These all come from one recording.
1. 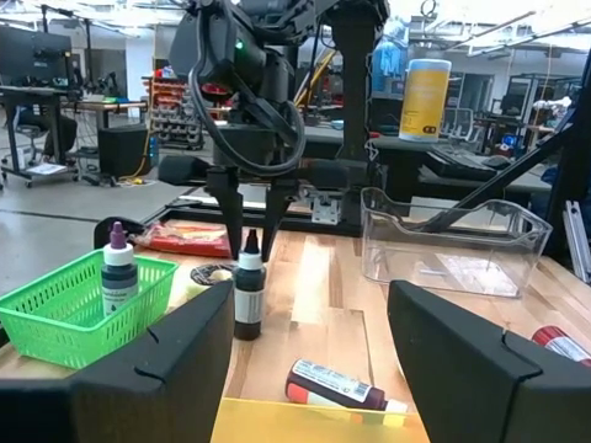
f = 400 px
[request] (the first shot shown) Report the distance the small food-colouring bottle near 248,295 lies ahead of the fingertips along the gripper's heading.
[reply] 0.264 m
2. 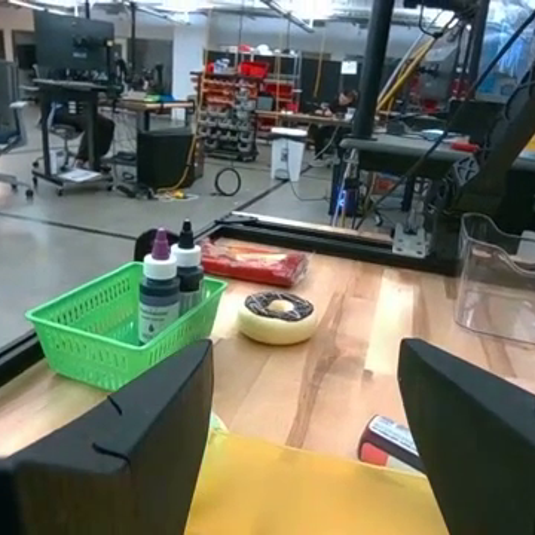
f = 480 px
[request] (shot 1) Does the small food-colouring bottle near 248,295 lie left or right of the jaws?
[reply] left
